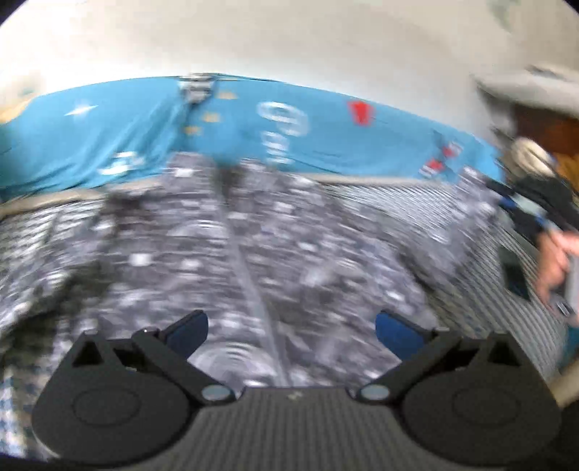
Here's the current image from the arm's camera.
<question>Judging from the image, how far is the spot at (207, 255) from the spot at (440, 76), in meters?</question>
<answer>~0.776 meters</answer>
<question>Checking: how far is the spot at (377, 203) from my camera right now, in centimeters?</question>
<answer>~47.5 centimeters</answer>
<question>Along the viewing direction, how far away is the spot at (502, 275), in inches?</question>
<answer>~15.6 inches</answer>
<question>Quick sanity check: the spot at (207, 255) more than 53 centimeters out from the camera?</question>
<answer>no</answer>
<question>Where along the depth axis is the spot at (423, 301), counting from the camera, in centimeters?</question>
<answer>~27.0 centimeters</answer>
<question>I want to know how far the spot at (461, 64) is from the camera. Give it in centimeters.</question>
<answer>~56.4 centimeters</answer>
